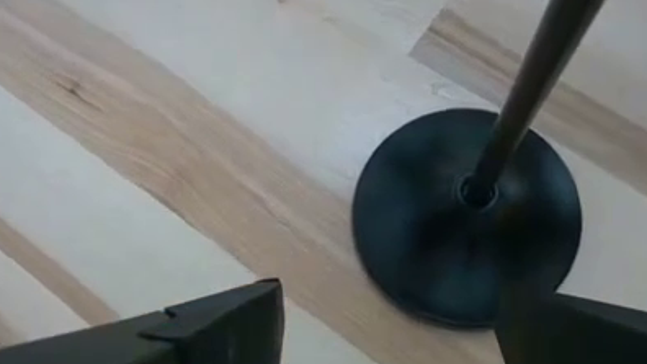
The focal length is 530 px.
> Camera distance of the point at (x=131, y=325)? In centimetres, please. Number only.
7
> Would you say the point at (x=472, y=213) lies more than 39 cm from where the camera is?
no
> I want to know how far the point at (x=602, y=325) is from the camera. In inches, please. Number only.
3
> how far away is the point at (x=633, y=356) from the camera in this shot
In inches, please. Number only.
3
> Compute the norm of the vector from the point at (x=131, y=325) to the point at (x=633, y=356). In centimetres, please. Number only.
7
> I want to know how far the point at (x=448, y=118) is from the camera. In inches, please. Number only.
7
